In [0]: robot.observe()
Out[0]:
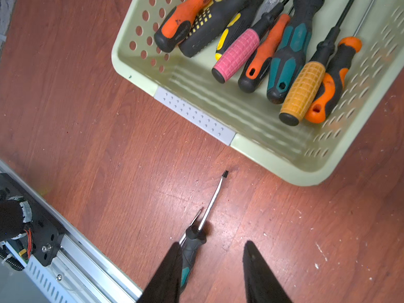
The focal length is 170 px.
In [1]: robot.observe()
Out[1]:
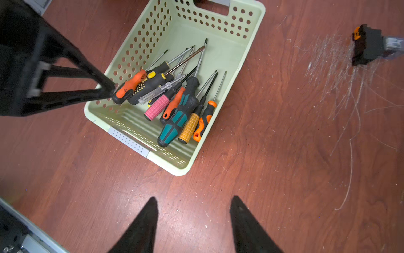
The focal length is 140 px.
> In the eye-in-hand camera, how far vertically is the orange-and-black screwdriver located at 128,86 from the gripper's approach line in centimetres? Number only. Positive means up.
2.5
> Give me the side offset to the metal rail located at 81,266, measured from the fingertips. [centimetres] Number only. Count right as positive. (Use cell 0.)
-22.0
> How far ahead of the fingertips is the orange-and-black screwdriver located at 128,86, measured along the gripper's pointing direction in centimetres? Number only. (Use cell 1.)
22.2
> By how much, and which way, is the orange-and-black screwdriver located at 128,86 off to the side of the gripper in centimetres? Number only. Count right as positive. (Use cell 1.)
-13.8
